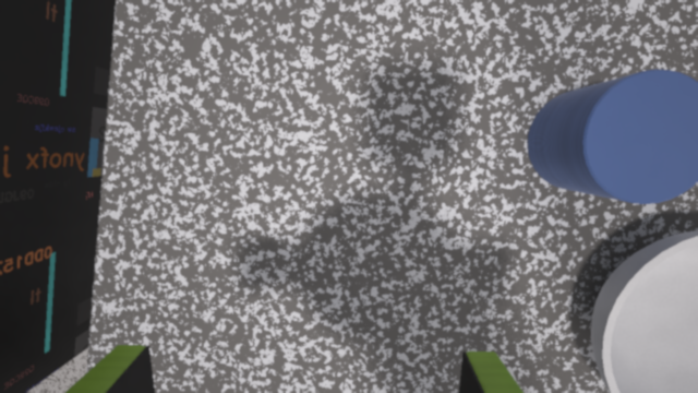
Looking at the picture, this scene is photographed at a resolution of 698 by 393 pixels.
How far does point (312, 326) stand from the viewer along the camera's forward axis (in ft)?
0.580

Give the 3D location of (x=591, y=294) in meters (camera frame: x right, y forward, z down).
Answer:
(0.113, 0.169, 0.046)

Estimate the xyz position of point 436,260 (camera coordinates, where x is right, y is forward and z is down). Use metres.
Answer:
(0.041, 0.170, 0.030)

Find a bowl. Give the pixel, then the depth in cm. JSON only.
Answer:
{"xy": [650, 320], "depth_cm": 16.6}

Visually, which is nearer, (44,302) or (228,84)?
(228,84)

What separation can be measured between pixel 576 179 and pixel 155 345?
0.668 ft

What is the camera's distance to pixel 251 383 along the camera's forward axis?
0.182m

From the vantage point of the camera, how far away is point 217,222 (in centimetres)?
17.2

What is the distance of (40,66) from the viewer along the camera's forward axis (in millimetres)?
395

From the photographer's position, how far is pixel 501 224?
167 millimetres

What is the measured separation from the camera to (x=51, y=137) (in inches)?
16.73

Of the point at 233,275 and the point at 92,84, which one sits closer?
the point at 233,275

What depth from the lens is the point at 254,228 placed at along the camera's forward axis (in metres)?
0.171

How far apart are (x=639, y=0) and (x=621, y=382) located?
163 millimetres

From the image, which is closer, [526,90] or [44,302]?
[526,90]

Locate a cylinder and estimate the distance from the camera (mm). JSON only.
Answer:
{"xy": [621, 138], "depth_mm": 119}

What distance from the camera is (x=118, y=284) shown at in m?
0.178

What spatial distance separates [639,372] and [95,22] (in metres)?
0.619

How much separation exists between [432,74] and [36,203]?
48.1 centimetres
